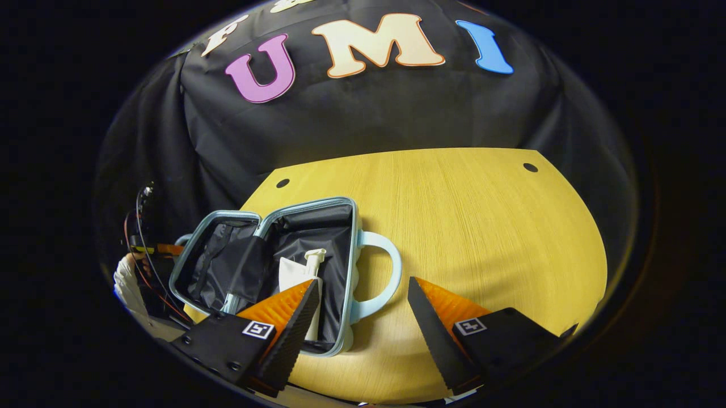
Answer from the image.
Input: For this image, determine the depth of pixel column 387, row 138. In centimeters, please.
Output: approx. 62.0 centimeters
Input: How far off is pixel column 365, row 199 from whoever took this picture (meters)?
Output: approx. 0.481 meters
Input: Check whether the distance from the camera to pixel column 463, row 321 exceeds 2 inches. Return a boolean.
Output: true
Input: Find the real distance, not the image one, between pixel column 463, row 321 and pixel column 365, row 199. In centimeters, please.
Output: approx. 42.7 centimeters
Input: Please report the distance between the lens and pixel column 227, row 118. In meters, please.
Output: approx. 0.556 meters
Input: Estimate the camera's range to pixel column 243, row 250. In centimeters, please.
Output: approx. 30.8 centimeters
